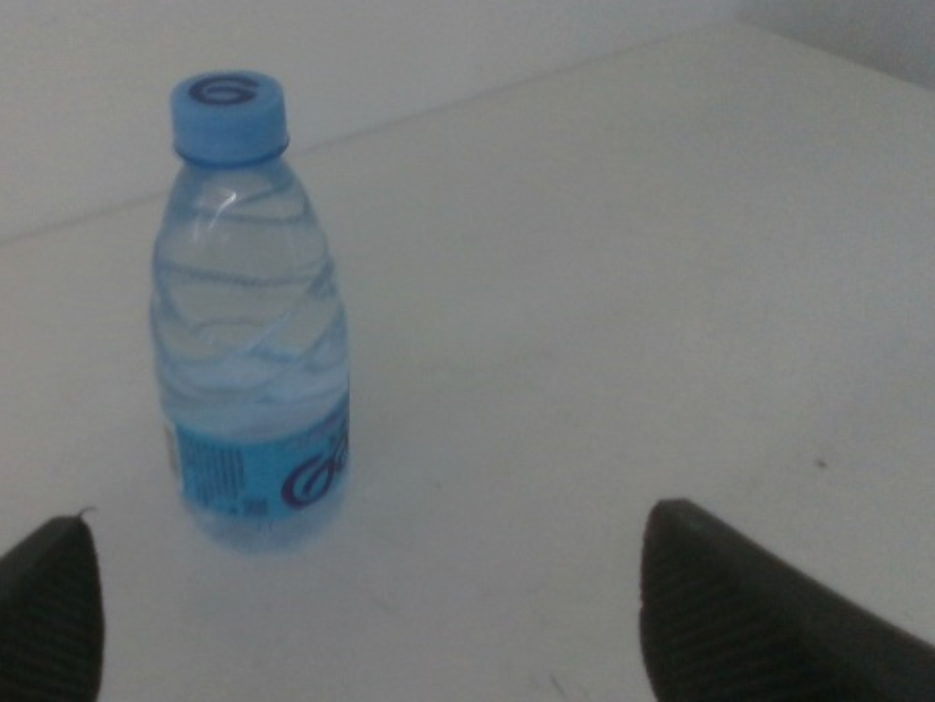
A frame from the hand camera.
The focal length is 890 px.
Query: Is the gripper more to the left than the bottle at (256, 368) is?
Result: no
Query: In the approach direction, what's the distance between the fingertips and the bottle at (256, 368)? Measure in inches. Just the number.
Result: 6.3
